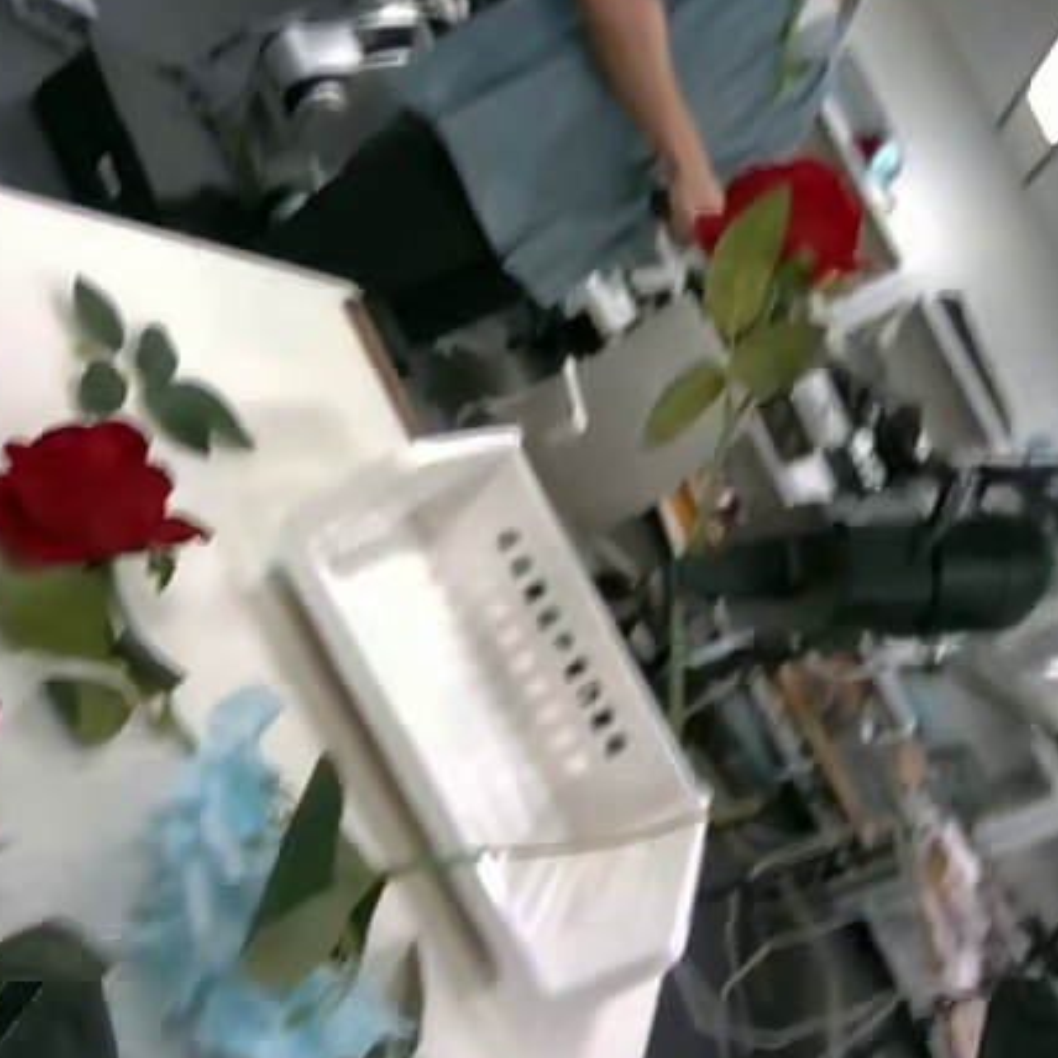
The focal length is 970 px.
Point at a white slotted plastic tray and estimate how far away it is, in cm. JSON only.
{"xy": [473, 688], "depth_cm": 78.5}
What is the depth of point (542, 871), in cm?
73.3
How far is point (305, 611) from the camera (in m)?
0.638
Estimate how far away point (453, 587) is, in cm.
82.9
